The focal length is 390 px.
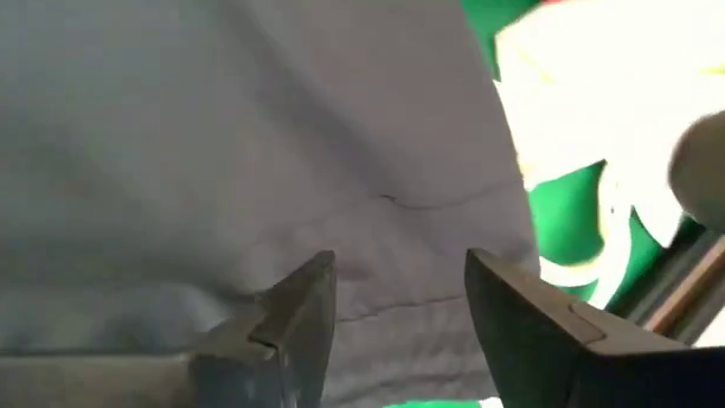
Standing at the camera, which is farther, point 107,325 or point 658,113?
point 658,113

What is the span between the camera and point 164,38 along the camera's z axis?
6.38 inches

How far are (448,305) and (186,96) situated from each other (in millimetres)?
172

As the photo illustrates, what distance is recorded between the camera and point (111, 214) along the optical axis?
161 mm

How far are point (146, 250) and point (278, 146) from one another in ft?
0.24

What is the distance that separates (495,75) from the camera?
0.737ft

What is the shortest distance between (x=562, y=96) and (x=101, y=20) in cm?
24.4

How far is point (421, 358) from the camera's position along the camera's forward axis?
213 mm

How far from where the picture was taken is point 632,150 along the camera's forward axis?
0.869 feet

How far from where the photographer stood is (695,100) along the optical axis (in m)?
0.27

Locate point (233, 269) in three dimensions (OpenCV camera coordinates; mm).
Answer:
(-60, 31, 180)

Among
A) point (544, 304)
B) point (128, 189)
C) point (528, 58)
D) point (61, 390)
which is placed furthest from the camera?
point (528, 58)

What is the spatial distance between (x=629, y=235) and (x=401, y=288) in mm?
194

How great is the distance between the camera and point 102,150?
0.523 feet

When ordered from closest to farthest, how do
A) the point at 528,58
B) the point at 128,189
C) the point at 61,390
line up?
1. the point at 61,390
2. the point at 128,189
3. the point at 528,58

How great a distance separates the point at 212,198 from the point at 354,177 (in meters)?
0.07

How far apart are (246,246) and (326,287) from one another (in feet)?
0.35

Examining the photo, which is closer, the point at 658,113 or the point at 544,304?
the point at 544,304

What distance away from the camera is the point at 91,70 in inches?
6.12

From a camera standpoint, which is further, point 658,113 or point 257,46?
point 658,113

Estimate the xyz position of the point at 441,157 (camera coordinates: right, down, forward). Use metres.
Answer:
(0.043, -0.026, 0.209)

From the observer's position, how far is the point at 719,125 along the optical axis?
0.25 m

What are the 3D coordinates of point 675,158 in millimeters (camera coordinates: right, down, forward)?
(231, -34, 275)
